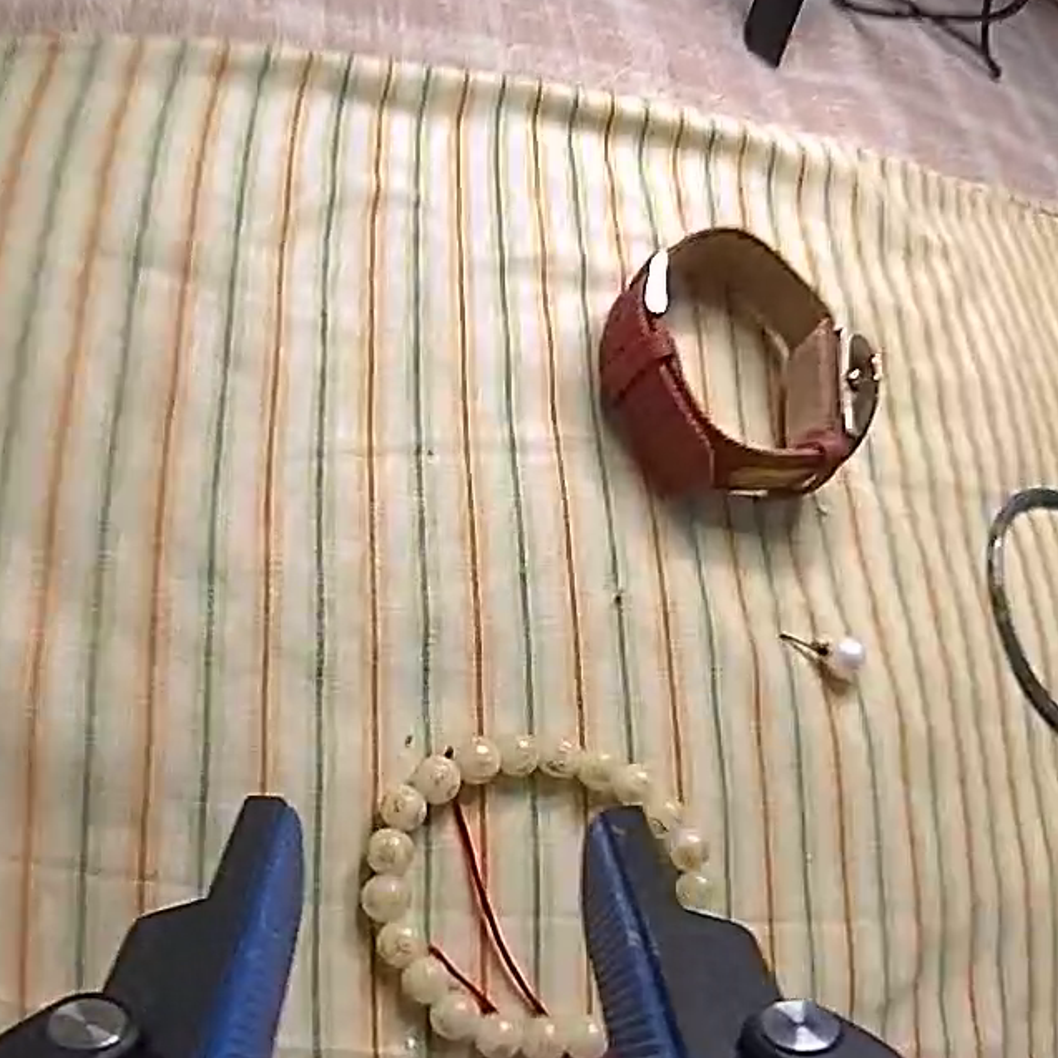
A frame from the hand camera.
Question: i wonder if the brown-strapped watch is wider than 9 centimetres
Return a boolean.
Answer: false

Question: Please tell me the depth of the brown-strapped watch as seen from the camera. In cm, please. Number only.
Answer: 20.7

